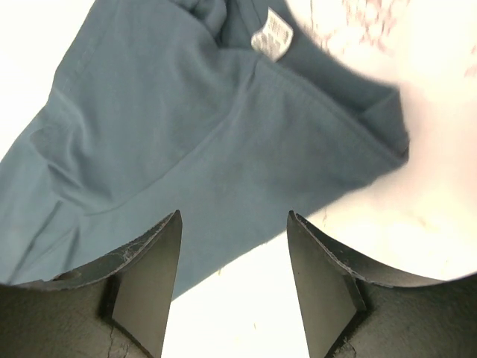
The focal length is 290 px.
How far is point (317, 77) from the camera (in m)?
0.198
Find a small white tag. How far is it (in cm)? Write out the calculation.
Location: (270, 35)
Edges: (263, 53), (283, 20)
Size in pixels = sqrt((283 - 263)^2 + (53 - 20)^2) = 39 px
Physical size ≈ 2.6 cm
Distance from the camera = focal length * physical size / size in pixels = 290 * 2.6 / 39 = 19.3 cm
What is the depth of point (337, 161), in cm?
18.2
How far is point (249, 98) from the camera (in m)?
0.209
